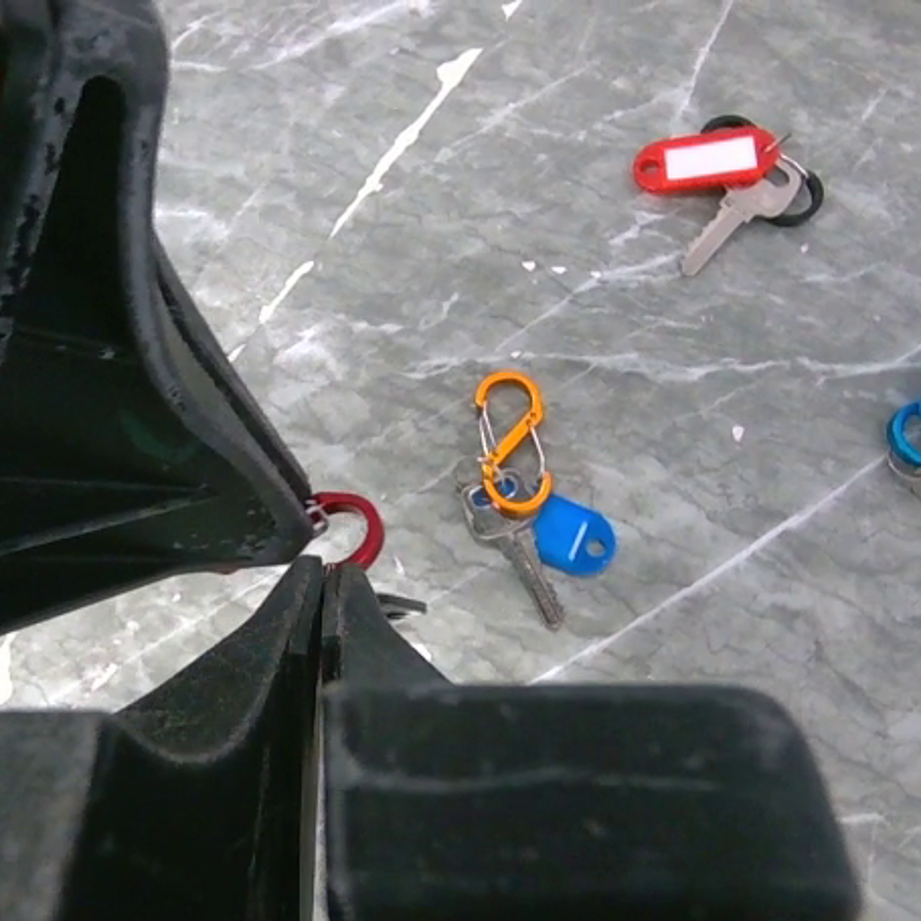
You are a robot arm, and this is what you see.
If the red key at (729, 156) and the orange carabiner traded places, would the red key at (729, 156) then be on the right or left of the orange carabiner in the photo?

Left

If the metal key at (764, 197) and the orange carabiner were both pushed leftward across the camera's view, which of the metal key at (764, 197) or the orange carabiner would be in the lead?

The orange carabiner

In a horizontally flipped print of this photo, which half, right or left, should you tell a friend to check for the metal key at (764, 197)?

Left

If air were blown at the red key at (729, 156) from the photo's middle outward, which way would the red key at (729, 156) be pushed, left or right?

Right

